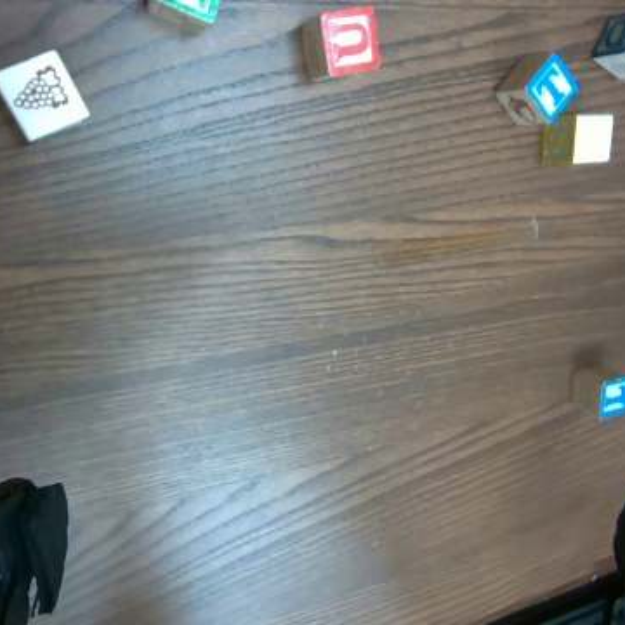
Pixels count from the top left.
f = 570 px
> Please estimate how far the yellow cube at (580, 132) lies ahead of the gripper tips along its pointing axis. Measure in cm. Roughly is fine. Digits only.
30
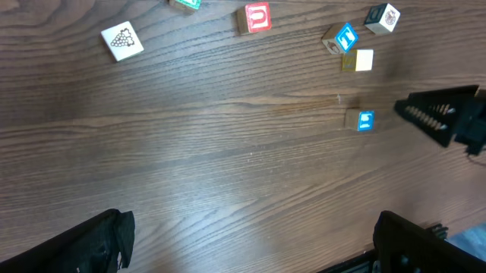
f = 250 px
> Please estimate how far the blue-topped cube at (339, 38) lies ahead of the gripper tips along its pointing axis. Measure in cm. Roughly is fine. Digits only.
29
